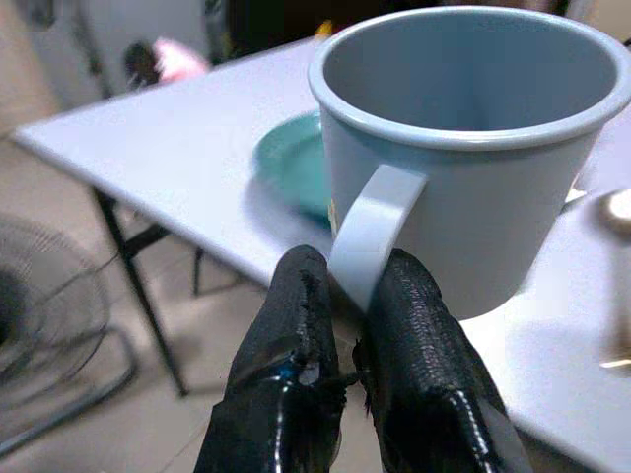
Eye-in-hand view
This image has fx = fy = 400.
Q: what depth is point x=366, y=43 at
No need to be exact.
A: That's 132 mm.
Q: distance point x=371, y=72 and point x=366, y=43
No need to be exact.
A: Around 10 mm, point to point.
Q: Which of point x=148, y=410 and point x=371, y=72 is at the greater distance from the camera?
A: Point x=148, y=410, by depth.
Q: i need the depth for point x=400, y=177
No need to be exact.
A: Maybe 87 mm.
